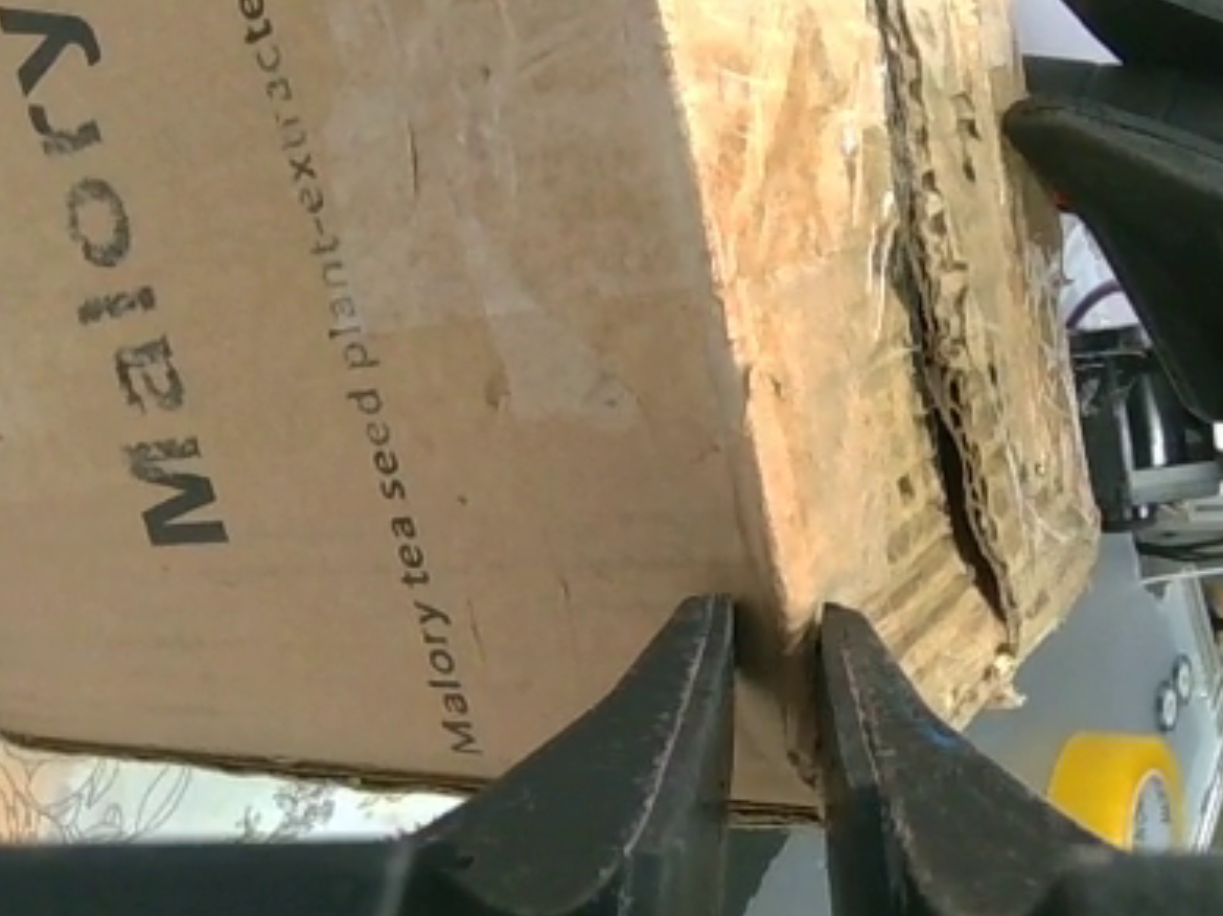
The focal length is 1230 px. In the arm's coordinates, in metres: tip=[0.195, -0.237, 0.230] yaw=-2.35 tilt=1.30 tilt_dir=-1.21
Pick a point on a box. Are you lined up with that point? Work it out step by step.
Box: at (424, 218)
Spot straight below the gripper: (776, 627)
Gap right in the picture ≈ -0.034 m
Gap up in the picture ≈ 0.048 m
Picture right, in the arm's axes = (cos(yaw), sin(yaw)) = (cos(-2.35), sin(-2.35)) = (-0.703, -0.711)
Picture up, in the arm's axes = (-sin(yaw), cos(yaw)) = (0.711, -0.703)
Move = gap right × picture right + gap up × picture up = -0.034 × (-0.703, -0.711) + 0.048 × (0.711, -0.703) = (0.058, -0.010) m
Target = tip + move = (0.195, -0.237) + (0.058, -0.010) = (0.253, -0.247) m
Length of the move = √(0.058² + (-0.010)²) = 0.059 m
Lined up (within 0.02 m)? 0.059 ≥ 0.02, so no
